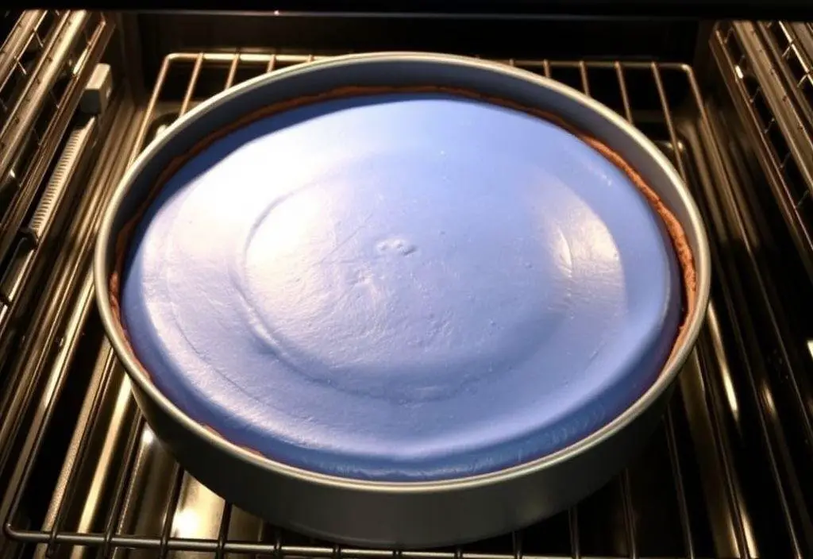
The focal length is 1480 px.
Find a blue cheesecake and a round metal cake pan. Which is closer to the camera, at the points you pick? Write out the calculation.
Blue cheesecake: at (402, 283), depth: about 78.0 cm
Round metal cake pan: at (402, 501), depth: about 68.1 cm
Compare the depths: 68.1 < 78.0
Closer: round metal cake pan
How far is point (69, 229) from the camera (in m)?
0.937
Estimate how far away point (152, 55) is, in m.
1.075
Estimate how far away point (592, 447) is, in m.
0.689
